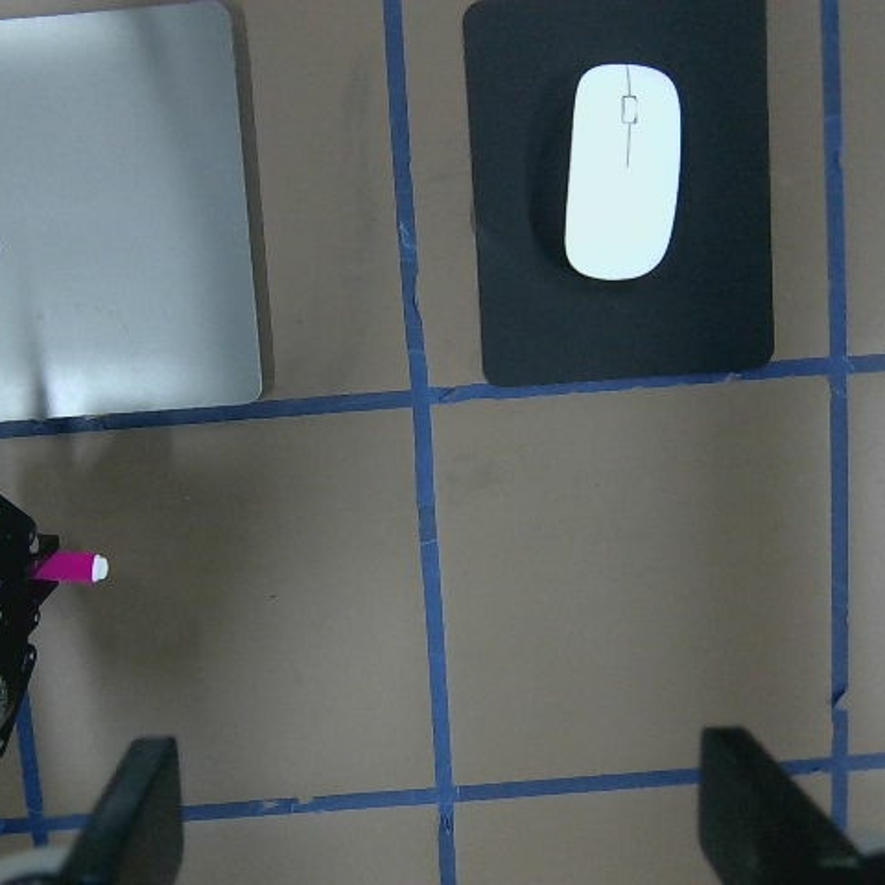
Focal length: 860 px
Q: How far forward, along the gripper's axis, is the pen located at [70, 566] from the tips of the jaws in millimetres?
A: 269
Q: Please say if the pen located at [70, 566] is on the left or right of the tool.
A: left
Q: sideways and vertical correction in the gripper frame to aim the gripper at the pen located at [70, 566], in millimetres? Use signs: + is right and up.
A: [-166, -32]
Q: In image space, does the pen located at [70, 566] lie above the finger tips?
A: yes
